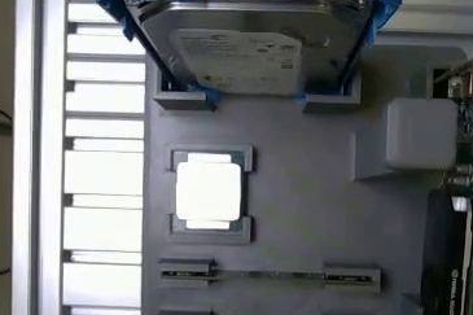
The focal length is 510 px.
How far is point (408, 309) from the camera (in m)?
0.331
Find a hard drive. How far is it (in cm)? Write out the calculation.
Position in the image: (236, 26)
Edge pixels: (117, 20), (376, 29)
Span in pixels = √((376 - 117)² + (29 - 20)²) = 259 px
True span ≈ 11.0 cm
Distance from the camera = focal length · true span / span in pixels = 510 · 11.0 / 259 = 21.7 cm
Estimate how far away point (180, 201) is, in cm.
33.5
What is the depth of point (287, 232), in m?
0.347
